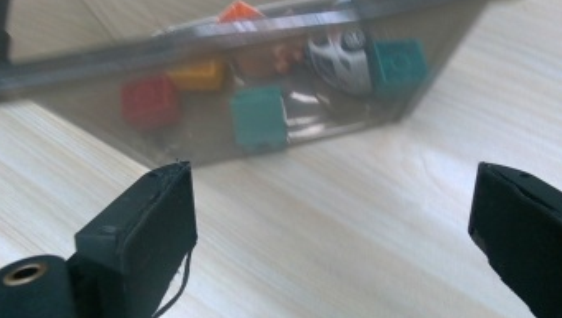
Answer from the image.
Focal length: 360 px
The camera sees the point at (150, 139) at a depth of 7.4 inches.
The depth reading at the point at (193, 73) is 5.6 inches.
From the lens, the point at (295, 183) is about 9.1 inches away.
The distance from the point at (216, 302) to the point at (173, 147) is 3.6 inches.
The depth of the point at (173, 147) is 8.0 inches.
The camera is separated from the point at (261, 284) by 8.3 inches.
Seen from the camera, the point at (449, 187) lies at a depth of 8.7 inches.
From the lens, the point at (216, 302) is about 8.2 inches away.
